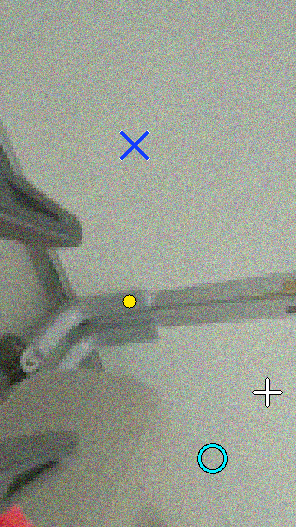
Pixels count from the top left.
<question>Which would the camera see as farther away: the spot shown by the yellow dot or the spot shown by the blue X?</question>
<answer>The spot shown by the yellow dot</answer>
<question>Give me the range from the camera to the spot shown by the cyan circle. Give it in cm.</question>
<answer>100.3cm</answer>
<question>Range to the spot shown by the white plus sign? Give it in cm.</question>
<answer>87.7cm</answer>
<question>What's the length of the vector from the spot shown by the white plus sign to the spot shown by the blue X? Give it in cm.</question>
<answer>50.6cm</answer>
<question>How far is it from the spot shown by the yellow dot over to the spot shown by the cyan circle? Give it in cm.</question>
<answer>42.6cm</answer>
